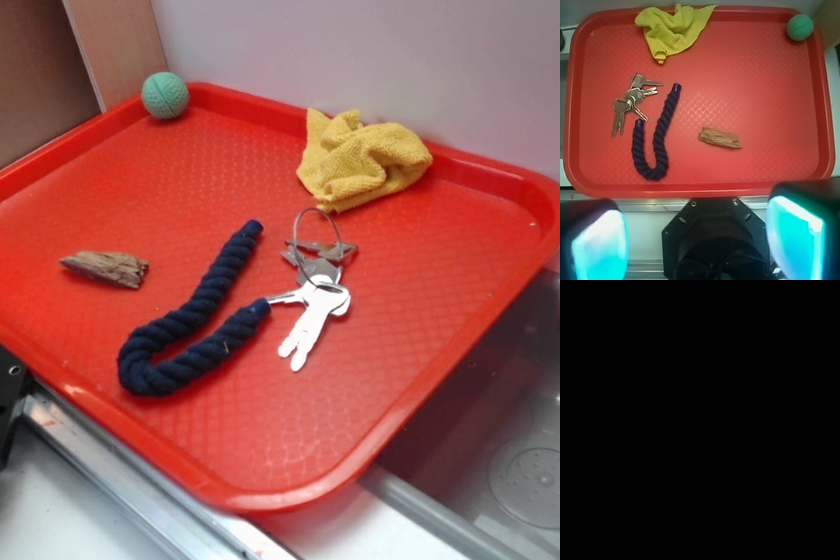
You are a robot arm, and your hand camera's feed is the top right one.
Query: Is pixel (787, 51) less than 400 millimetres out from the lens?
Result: yes
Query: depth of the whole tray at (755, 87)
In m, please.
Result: Looks like 0.293 metres.
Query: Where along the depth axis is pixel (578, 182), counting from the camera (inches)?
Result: About 10.5 inches.
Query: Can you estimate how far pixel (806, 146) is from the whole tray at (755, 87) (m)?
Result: It's about 0.118 metres.
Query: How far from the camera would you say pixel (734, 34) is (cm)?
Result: Looks like 30.2 centimetres.
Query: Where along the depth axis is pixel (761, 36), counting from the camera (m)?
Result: Approximately 0.302 metres.
